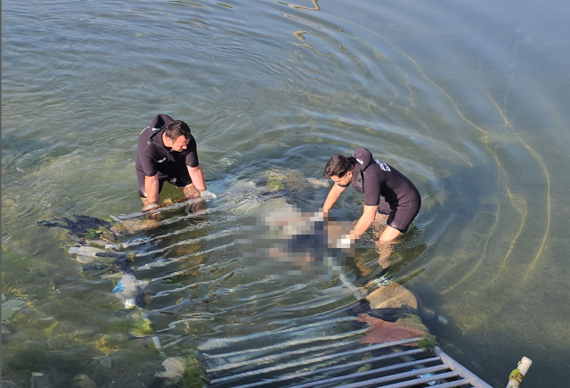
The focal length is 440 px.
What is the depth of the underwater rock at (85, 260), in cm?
584.0
